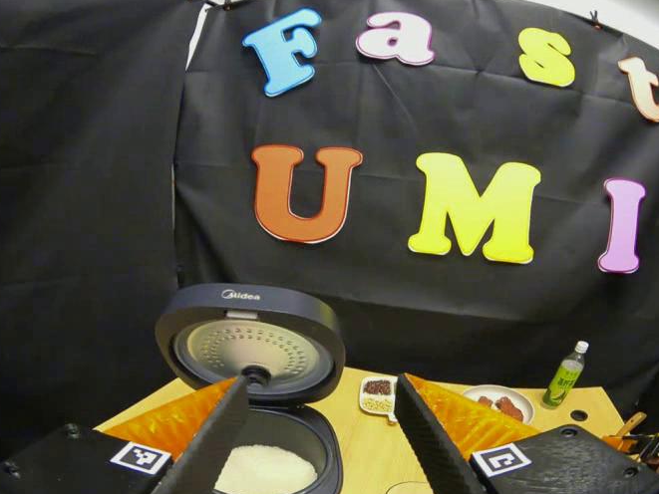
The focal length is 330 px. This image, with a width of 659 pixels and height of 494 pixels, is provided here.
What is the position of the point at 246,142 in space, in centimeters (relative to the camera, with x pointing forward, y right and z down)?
(86.7, -24.3, -34.7)

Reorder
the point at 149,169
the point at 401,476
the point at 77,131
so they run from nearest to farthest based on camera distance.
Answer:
1. the point at 401,476
2. the point at 77,131
3. the point at 149,169

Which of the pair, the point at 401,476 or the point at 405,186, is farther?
the point at 405,186

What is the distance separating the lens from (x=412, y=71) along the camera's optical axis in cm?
71.6

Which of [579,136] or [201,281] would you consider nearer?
[579,136]

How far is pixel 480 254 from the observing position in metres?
0.76

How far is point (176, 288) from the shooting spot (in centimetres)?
93.5

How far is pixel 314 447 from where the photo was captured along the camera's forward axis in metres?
0.36

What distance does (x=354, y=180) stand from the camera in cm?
81.4

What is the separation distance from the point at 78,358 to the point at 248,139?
89.3 centimetres

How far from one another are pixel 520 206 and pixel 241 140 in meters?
0.81

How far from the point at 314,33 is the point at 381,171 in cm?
54.2

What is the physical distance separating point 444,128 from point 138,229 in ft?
2.95

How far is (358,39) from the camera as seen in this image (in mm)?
728

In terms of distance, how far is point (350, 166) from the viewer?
81.1 centimetres

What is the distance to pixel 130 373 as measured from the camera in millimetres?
791

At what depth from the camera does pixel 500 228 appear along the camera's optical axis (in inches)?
29.05

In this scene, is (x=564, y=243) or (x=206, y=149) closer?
(x=564, y=243)

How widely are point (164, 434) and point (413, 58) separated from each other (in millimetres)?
957

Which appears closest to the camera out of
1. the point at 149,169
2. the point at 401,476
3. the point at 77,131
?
the point at 401,476

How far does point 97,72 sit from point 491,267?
48.77 inches

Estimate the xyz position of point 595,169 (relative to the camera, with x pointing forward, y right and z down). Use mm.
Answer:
(620, 728, -243)

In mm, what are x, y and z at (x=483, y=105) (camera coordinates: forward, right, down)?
(692, 403, -427)
